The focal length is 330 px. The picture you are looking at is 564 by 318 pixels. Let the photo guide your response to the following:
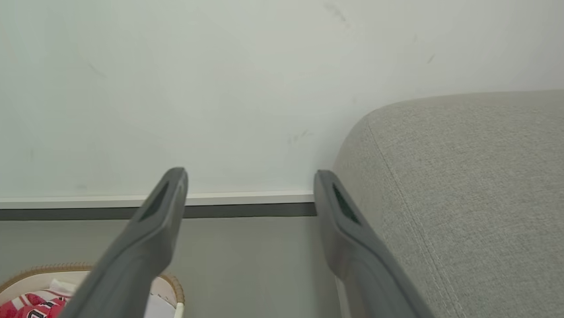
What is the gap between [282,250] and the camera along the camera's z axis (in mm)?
671

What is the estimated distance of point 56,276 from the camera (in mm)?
461

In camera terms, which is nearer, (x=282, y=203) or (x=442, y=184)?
(x=442, y=184)

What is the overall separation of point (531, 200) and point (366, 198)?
143mm

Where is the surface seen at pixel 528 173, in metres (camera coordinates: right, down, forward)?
(0.207, 0.012, 0.284)

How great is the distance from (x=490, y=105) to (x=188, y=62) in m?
0.448

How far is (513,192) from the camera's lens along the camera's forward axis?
0.271m

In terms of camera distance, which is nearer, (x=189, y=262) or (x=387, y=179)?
(x=387, y=179)

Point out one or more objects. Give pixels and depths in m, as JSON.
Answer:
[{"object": "seat", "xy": [526, 212], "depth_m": 0.254}]

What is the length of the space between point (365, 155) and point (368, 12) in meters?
0.253

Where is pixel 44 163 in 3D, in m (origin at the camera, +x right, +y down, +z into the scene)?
(-0.524, 0.010, 0.661)

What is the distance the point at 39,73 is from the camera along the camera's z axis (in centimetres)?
54.9

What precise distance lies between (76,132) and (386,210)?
0.609 metres

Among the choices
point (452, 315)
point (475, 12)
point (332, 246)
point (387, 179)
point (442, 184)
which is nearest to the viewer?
point (332, 246)

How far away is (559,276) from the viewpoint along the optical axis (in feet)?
0.693

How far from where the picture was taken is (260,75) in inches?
22.25

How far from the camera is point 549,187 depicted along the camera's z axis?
10.50 inches

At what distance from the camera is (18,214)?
28.95 inches
